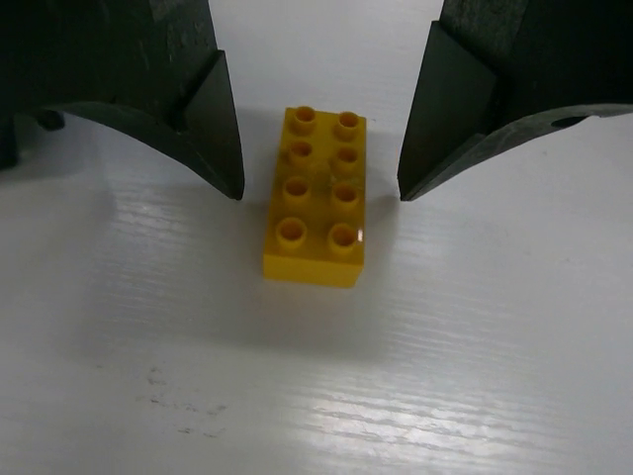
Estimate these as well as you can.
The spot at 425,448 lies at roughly 4 in from the camera.
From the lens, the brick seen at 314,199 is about 5 in away.
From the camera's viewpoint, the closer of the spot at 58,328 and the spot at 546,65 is the spot at 546,65.
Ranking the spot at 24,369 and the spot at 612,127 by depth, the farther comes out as the spot at 612,127.
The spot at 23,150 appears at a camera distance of 6 in.
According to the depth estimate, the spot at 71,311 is 5 in from the camera.
